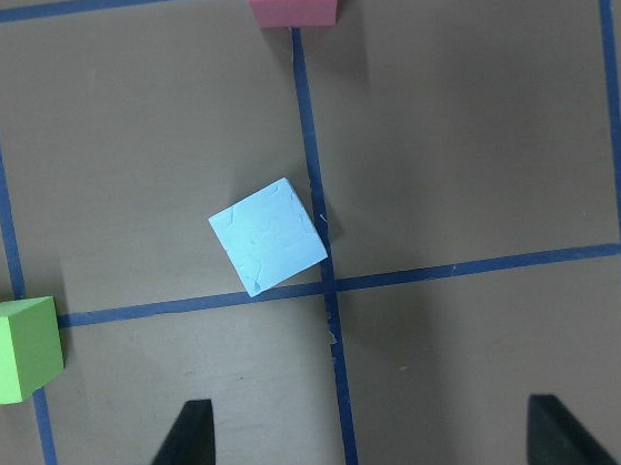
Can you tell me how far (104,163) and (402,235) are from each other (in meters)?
0.24

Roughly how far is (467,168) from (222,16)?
222 millimetres

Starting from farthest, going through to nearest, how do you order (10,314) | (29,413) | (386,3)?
(29,413), (386,3), (10,314)

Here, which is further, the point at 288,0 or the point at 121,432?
the point at 121,432

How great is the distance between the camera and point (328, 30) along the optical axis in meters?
0.39

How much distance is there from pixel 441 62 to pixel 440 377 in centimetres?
25.0

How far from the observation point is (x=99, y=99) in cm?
39.8

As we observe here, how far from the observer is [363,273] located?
1.340ft

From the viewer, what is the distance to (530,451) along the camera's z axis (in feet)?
0.47

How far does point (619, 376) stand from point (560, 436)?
1.166 feet

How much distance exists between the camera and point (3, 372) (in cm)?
35.6

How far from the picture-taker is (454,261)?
0.41 meters

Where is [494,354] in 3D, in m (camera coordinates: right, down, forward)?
(0.149, 0.099, 0.413)

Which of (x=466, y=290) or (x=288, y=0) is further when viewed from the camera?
(x=466, y=290)

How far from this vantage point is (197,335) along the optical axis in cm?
41.4

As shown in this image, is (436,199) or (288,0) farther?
(436,199)

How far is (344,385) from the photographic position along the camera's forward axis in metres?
0.42

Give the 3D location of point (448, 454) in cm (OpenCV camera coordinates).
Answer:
(11.3, 18.2, 42.1)

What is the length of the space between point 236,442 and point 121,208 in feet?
0.68

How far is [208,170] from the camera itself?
1.320ft

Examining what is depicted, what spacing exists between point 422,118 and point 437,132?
0.02m

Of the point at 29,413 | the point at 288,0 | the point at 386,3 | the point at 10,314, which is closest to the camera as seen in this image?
the point at 288,0

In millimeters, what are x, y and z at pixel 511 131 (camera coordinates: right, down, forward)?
(157, -79, 397)
